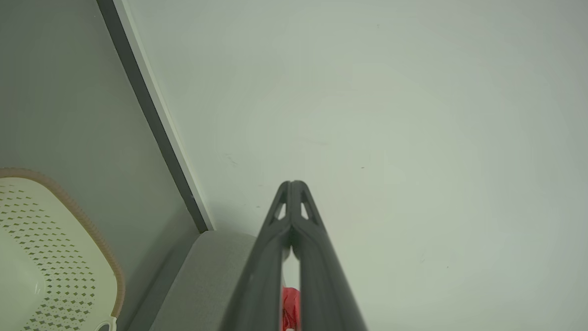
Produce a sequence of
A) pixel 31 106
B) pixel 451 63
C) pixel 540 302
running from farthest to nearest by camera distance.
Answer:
pixel 540 302 > pixel 451 63 > pixel 31 106

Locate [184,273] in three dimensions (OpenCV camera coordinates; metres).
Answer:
(-0.303, 0.297, 0.634)

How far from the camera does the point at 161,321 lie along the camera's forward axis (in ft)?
1.720

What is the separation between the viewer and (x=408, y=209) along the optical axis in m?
0.666

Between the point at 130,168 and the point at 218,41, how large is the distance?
392 mm

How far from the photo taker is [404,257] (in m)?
0.748

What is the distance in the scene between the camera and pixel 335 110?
0.610 meters

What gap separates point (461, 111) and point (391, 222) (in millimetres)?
337

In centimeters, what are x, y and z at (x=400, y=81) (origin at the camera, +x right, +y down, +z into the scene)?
(24.3, -19.1, 55.7)

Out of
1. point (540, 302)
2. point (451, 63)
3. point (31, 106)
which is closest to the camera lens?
point (31, 106)

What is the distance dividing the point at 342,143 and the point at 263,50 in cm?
29.5

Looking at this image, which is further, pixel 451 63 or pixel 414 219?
pixel 414 219

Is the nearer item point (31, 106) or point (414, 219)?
point (31, 106)

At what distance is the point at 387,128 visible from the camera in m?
0.578

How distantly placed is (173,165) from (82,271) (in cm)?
38.2

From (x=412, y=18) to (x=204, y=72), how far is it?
0.456m

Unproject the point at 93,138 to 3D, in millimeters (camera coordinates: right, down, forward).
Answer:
(-442, -61, 513)

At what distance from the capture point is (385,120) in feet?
1.881

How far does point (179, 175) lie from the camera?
2.351ft

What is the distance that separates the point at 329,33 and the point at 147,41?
1.329ft

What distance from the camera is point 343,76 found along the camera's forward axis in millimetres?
570

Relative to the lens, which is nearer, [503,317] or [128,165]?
[128,165]

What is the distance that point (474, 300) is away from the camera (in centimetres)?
80.1
